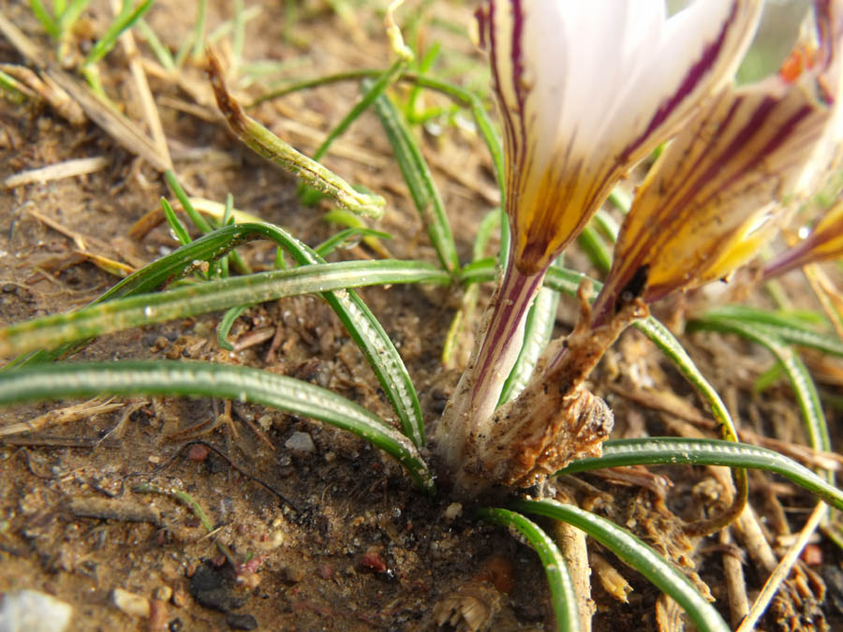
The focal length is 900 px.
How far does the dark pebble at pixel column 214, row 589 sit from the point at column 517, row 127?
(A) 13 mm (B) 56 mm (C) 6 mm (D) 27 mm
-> B
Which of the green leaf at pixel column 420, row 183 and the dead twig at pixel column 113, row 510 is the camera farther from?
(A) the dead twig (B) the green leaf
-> B
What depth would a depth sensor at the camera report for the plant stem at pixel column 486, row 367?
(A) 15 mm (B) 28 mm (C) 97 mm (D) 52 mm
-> C
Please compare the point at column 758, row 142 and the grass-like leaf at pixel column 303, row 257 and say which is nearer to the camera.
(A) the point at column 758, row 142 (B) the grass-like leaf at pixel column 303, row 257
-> A
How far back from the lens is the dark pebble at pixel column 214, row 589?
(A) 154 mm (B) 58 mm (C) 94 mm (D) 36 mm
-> C
